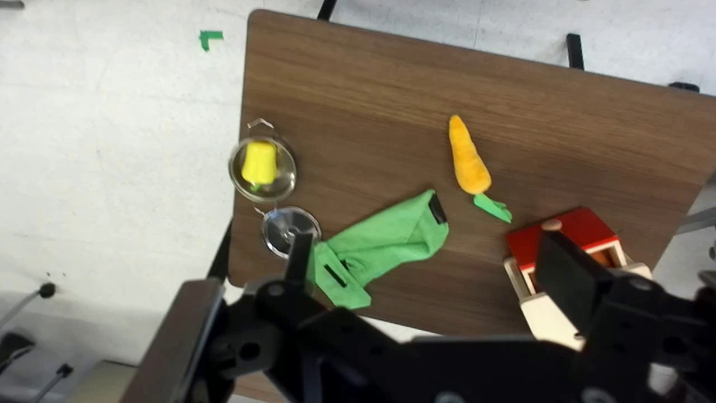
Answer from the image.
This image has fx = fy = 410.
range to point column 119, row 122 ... 1.5m
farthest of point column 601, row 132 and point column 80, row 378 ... point column 80, row 378
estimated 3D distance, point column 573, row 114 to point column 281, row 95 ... 0.4m
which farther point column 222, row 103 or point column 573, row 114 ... point column 222, row 103
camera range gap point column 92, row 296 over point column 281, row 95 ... 1.4m
